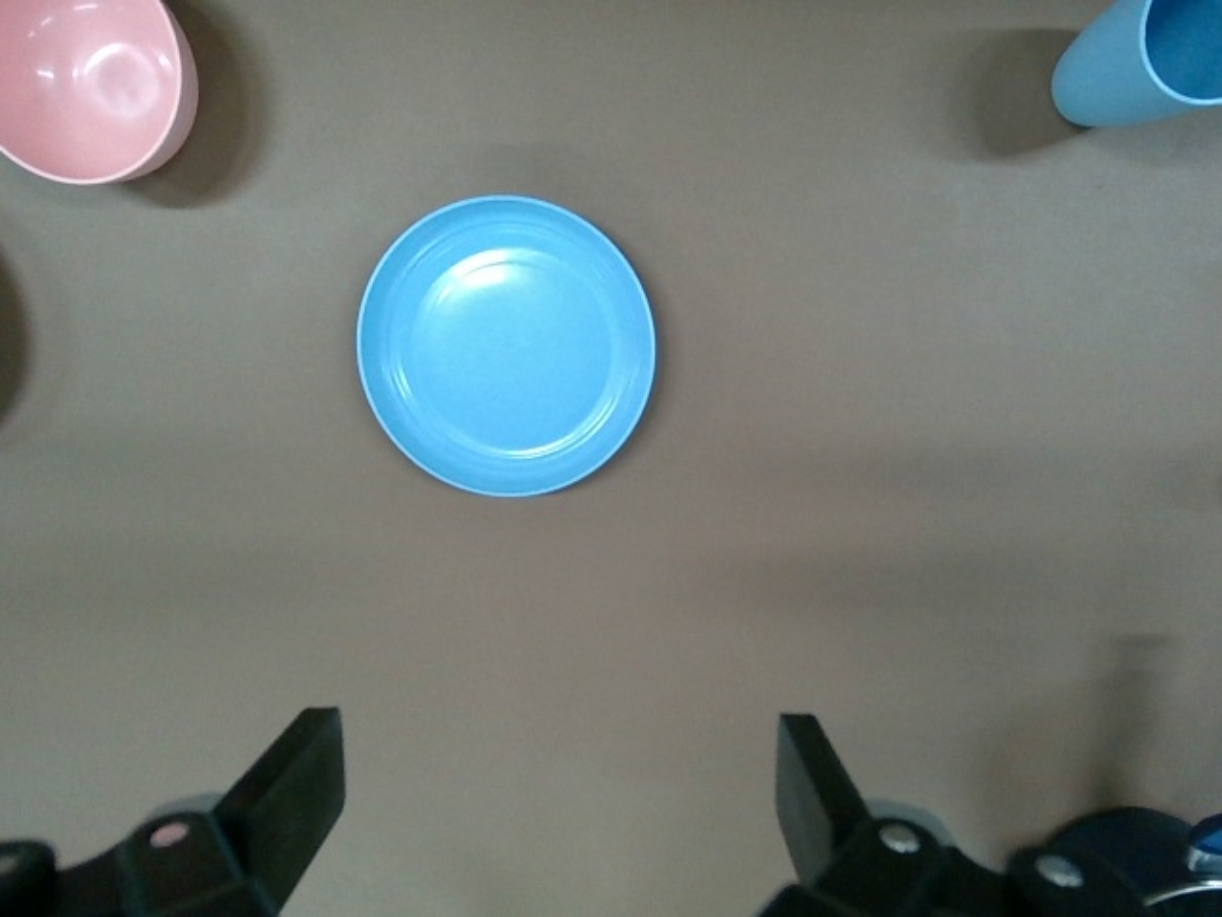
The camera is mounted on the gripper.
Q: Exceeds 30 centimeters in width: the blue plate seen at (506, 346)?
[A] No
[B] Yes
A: [A] No
